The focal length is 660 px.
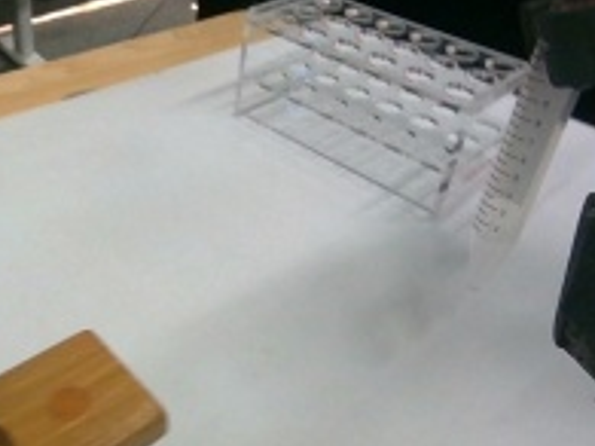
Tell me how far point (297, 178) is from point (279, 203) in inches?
1.16

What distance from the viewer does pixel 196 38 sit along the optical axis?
1.958 feet

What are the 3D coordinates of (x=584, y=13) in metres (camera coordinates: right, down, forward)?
(0.078, -0.059, 0.200)

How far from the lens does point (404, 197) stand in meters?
0.399

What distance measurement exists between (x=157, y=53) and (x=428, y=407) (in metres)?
0.395

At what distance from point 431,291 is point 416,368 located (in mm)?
52

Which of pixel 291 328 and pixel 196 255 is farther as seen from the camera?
pixel 196 255

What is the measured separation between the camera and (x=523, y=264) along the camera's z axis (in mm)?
371

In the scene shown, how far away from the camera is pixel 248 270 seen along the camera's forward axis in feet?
1.083

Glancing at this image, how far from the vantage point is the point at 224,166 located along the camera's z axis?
1.312 ft

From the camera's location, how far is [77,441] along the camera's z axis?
0.148 m

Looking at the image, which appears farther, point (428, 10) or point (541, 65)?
point (428, 10)

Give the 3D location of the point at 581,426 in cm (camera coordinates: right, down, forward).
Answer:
(11.0, 8.0, 29.2)

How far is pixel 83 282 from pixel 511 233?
0.184 metres

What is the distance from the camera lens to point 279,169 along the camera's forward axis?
1.334 ft

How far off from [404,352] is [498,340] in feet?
0.153

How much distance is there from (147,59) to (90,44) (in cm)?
153.9

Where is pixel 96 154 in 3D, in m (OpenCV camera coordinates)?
(-0.122, -0.042, 0.389)

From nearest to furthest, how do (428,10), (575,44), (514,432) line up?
1. (575,44)
2. (514,432)
3. (428,10)

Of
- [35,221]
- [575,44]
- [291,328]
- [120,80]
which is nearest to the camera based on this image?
[575,44]

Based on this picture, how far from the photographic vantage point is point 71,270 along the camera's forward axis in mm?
308

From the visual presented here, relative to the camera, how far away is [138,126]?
0.422 metres
